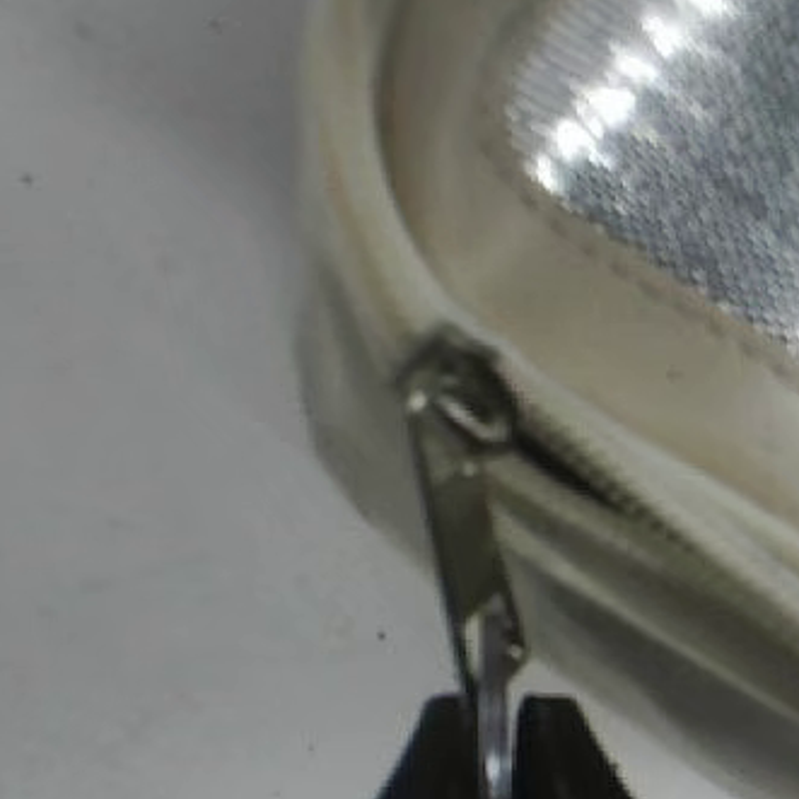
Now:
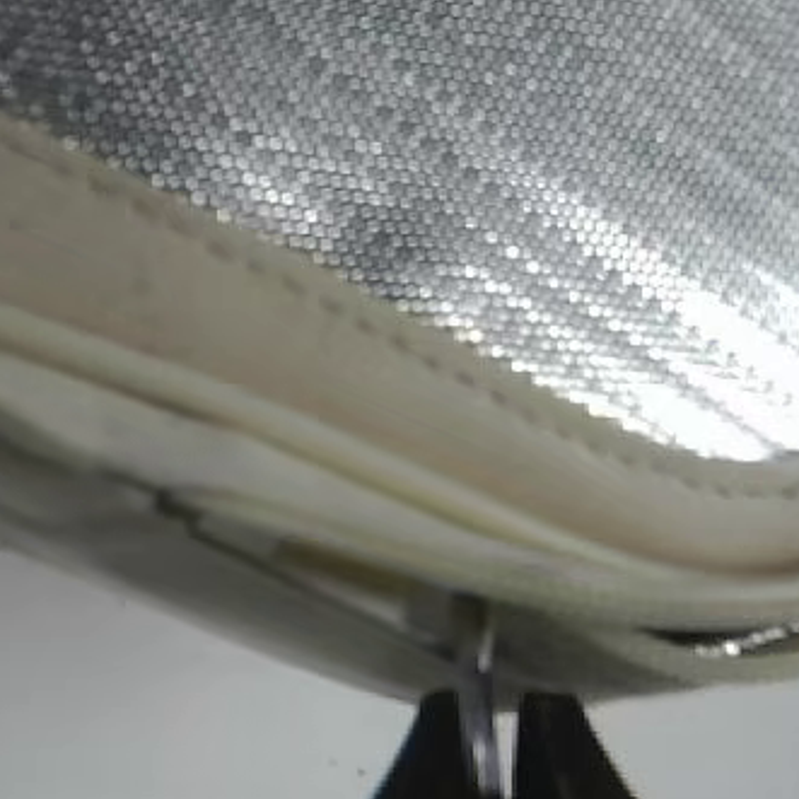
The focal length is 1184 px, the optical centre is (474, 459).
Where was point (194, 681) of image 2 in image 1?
out of view
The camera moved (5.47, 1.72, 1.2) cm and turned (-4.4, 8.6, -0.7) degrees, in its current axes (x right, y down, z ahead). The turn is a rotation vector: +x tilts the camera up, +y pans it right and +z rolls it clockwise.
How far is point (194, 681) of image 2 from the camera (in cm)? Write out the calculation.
Same point in image 1: out of view, so can't triangulate
Depth by eye ≈ 24.0 cm
